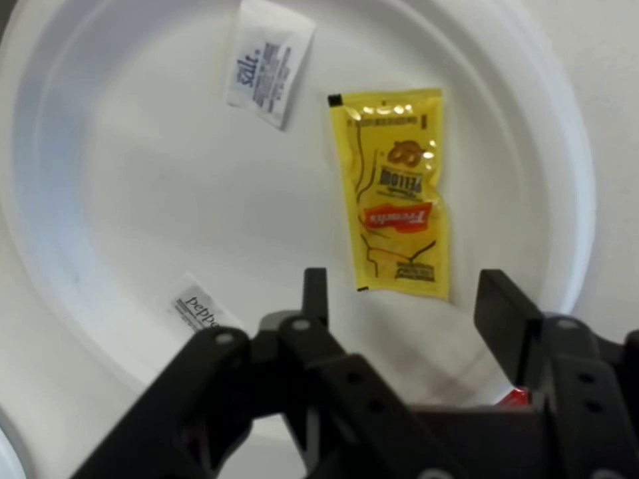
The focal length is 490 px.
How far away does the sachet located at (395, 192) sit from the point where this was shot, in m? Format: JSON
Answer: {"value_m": 0.17}
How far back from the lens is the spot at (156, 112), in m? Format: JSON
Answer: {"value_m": 0.19}
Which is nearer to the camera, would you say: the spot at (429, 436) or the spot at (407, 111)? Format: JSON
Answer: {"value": "spot at (429, 436)"}
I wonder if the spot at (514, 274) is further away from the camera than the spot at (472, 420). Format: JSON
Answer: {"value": true}
